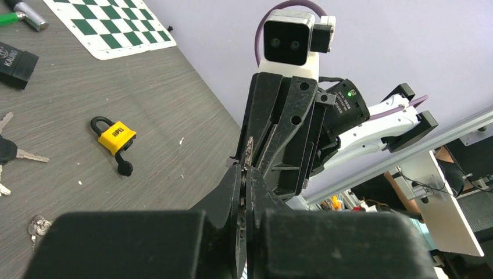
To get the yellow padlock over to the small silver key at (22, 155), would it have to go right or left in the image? left
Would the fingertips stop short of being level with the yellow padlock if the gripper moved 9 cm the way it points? yes
